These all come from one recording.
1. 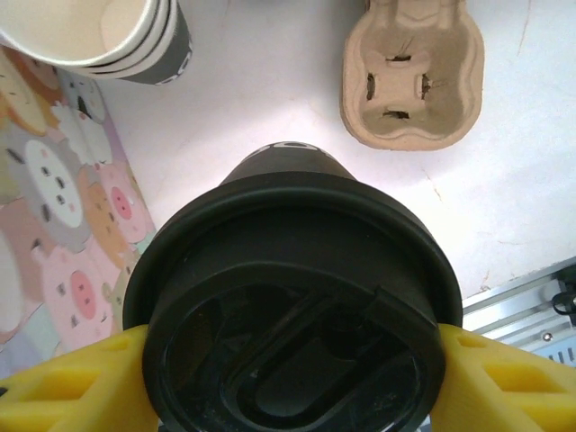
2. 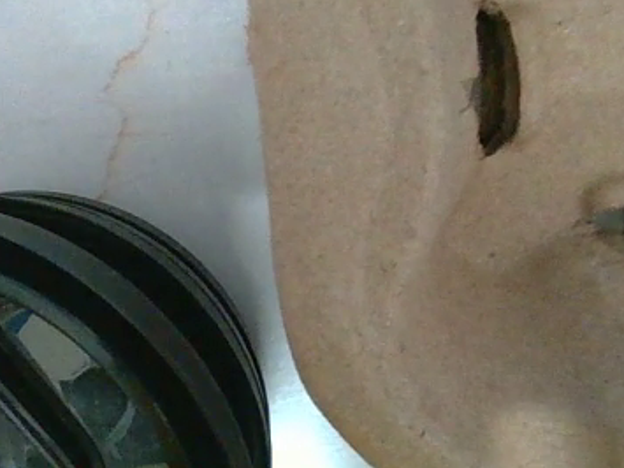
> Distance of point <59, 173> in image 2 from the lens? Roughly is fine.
14 cm
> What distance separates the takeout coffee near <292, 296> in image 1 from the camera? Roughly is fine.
7 cm
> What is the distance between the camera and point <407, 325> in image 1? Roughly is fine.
7 cm
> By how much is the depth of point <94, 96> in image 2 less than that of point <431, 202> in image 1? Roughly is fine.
21 cm
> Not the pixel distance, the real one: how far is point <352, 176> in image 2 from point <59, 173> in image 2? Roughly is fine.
9 cm
